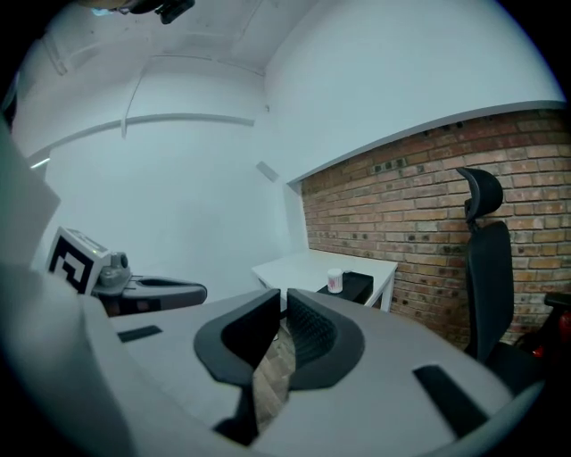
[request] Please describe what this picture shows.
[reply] A wide-angle view past the dark-tipped jaws of a gripper shows a room with white walls, a brick wall section, a white table and a black office chair, with another device bearing a black-and-white marker at the left.
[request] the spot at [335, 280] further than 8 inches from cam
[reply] Yes.
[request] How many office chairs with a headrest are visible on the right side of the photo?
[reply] One chair
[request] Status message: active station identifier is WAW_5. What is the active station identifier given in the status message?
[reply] The active station identifier is WAW_5.
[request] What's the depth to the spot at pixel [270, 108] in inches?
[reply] Its depth is about 47.3 inches.
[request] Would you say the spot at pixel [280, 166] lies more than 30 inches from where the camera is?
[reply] Yes.
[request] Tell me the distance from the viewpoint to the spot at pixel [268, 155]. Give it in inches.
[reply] That's 49.1 inches.
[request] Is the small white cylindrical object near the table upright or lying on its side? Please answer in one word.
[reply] Upright
